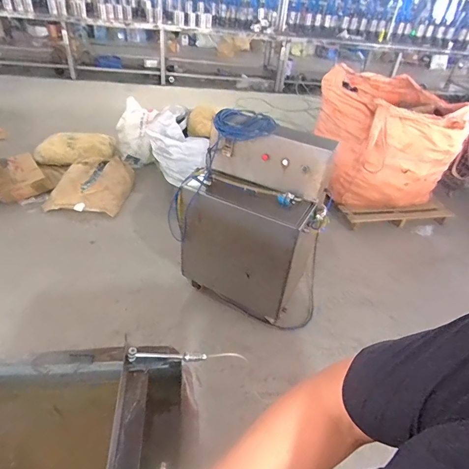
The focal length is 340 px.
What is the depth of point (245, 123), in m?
1.647
